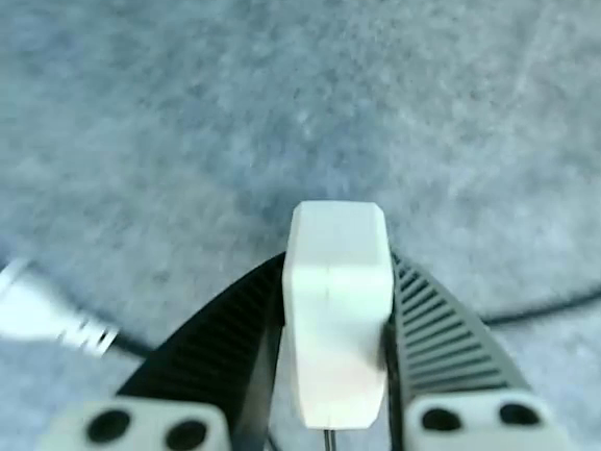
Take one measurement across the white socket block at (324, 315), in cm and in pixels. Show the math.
Physical size ~ 2.4 cm
Opposite edges: (284, 315), (387, 315)
Size in the image = 387 - 284 = 103 px
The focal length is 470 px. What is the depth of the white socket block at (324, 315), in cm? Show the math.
Depth = focal length * physical size / size in the image = 470 * 2.4 / 103 = 11.0 cm
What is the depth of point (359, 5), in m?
0.107
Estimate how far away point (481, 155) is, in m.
0.125
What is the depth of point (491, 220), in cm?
13.5
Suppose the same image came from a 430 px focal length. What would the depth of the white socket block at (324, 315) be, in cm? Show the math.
Depth = focal length * physical size / size in the image = 430 * 2.4 / 103 = 10.0 cm
